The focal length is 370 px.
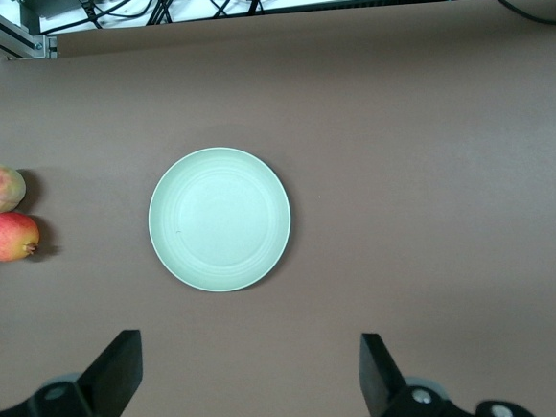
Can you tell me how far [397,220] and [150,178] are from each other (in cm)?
40.6

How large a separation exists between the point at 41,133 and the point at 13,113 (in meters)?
0.064

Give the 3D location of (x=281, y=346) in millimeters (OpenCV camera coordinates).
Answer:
(5, 220, 592)

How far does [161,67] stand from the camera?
618 millimetres

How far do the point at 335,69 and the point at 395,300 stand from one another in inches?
14.91

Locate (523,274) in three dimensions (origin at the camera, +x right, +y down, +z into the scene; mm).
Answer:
(376, 101, 563)

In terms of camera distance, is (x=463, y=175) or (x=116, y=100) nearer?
(x=463, y=175)

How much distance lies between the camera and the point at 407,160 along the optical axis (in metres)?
0.582

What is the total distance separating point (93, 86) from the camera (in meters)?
0.628

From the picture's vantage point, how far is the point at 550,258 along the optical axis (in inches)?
22.07

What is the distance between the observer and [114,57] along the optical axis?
62.5 cm

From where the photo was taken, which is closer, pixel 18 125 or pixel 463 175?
pixel 463 175

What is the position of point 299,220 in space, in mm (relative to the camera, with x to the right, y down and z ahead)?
(34, 20, 594)

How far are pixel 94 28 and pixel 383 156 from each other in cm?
53.7

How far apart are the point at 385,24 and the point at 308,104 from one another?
0.588 feet

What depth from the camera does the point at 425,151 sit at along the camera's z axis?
0.580 meters

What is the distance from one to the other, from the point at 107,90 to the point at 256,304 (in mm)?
437

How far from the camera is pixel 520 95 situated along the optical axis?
0.569 m

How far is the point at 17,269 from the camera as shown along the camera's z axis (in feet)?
2.075

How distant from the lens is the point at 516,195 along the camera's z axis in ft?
1.859

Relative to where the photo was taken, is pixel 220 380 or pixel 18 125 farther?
pixel 18 125
